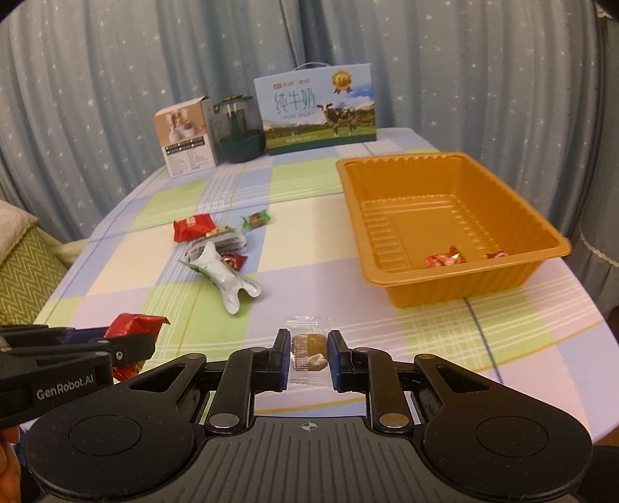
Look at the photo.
Prompt: Which is the more distant of the orange tray near (x=503, y=276) and the spot at pixel (x=62, y=302)? Format: JSON
Response: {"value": "spot at pixel (x=62, y=302)"}

Prompt: Length of the straight line joining the orange tray near (x=503, y=276) and the spot at pixel (x=62, y=302) in m? Format: JSON
Response: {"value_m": 0.620}

Prompt: What's the distance to the spot at pixel (x=251, y=29) from the camera position in m? Format: JSON
Response: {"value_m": 0.591}

Prompt: Depth of the spot at pixel (x=463, y=110) from the viewer in m? Format: JSON
Response: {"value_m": 0.768}

Prompt: Out of the spot at pixel (x=506, y=423) and the spot at pixel (x=310, y=164), which is closer in? Format: JSON
Response: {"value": "spot at pixel (x=506, y=423)"}

Prompt: How far off is the spot at pixel (x=310, y=164) from the spot at pixel (x=479, y=369) in m? Format: JSON
Response: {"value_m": 0.511}

Prompt: Could you check if the spot at pixel (x=479, y=369) is closer to the camera than 0.3 metres? Format: JSON
Response: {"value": true}

Prompt: Is the spot at pixel (x=484, y=335) more distant from the camera than 0.4 metres? Format: JSON
Response: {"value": false}

